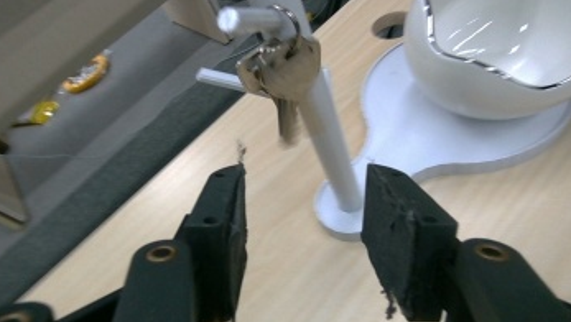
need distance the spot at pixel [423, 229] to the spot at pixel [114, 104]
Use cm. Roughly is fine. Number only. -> 193
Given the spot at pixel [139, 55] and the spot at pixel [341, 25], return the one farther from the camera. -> spot at pixel [139, 55]
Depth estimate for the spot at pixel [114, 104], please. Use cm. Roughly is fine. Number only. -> 176
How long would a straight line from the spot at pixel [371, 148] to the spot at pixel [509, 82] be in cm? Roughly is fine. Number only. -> 11
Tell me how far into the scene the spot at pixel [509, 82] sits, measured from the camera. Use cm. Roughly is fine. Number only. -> 23
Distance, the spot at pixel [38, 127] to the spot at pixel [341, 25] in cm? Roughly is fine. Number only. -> 197
